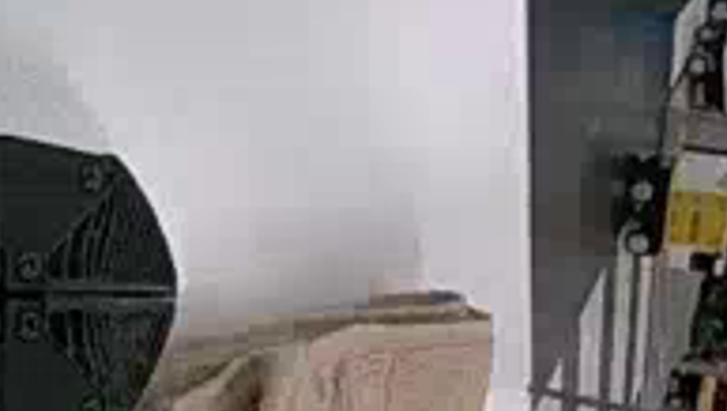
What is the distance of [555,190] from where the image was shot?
12.524 feet

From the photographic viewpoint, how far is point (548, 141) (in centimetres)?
359.4

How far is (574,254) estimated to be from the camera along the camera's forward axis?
4269 millimetres

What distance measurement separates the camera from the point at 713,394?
26.713ft

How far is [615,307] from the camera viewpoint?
5465mm

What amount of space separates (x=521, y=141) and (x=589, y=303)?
14.831 ft

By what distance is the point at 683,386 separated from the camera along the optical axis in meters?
8.25

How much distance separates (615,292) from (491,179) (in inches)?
207.29

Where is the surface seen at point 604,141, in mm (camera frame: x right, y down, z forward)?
(1369, -362, 4576)

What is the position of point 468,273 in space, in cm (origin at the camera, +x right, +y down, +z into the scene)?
(5.7, 3.7, 43.6)

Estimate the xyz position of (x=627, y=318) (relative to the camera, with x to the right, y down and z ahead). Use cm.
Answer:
(196.9, 83.9, 588.7)

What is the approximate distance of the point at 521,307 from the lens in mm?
518

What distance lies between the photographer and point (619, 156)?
195.70 inches

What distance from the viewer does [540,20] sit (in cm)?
331.2

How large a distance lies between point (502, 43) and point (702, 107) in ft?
22.72
